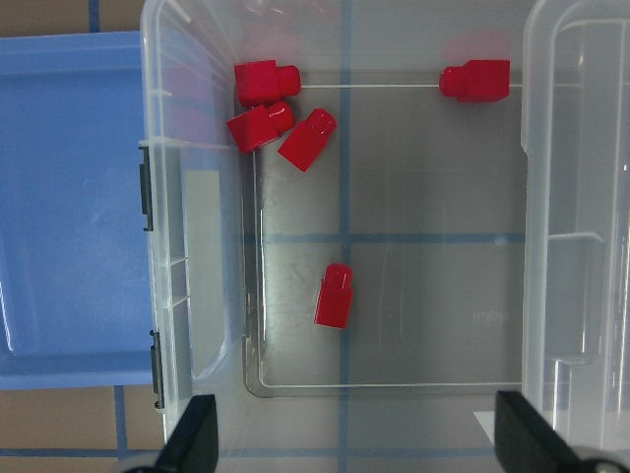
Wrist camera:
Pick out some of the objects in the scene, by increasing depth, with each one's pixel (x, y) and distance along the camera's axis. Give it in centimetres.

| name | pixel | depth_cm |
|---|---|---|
| red plastic block | [263, 82] | 40.1 |
| red plastic block | [260, 125] | 40.6 |
| red plastic block | [476, 81] | 40.8 |
| red plastic block | [310, 137] | 40.9 |
| red plastic block | [335, 299] | 44.4 |
| blue plastic tray | [75, 306] | 46.7 |
| clear plastic bin | [361, 310] | 46.9 |

